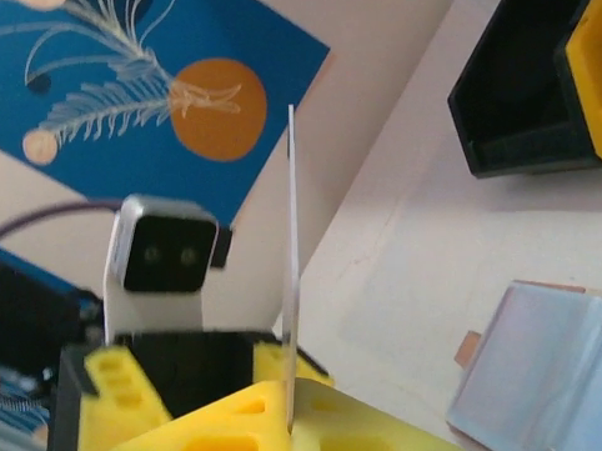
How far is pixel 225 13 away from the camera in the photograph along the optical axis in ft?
2.545

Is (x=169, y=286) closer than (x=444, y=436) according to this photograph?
Yes

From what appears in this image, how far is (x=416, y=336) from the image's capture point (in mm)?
400

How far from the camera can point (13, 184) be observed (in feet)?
2.295

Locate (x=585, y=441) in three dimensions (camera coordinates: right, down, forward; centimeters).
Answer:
(13.2, 10.1, 23.0)

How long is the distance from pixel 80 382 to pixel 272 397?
4.48 inches

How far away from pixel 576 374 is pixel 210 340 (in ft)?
0.611

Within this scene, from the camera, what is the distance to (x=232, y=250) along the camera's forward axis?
2.578 ft

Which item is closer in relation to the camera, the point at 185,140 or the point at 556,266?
the point at 556,266

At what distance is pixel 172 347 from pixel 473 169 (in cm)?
27.1

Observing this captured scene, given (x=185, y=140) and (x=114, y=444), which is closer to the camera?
(x=114, y=444)

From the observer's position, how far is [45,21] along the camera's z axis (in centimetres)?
70.6

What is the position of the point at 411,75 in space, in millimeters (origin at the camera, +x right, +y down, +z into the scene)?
(192, -261, 865)

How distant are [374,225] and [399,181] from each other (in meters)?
0.063

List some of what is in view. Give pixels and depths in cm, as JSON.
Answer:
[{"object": "card holder", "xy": [586, 369], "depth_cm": 24.8}]

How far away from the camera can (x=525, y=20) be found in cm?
39.4

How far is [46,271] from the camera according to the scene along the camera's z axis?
0.699 m

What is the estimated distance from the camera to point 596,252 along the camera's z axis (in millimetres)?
284
